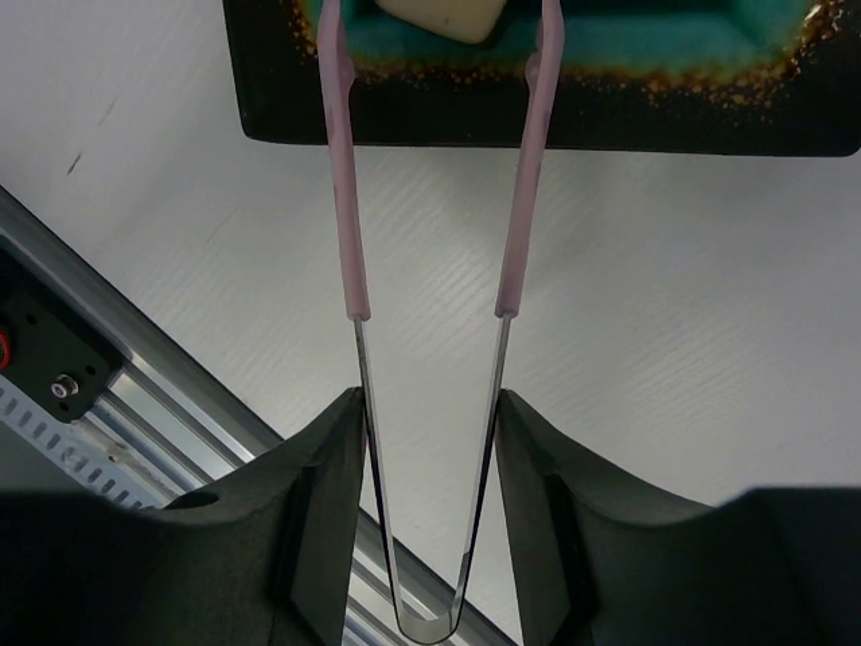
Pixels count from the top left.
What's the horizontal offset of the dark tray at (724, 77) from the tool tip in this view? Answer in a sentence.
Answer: Centering the tool tip on the dark tray at (724, 77) calls for a sideways translation of 93 millimetres to the right.
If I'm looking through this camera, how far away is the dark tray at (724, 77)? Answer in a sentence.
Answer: In this image, the depth of the dark tray at (724, 77) is roughly 164 millimetres.
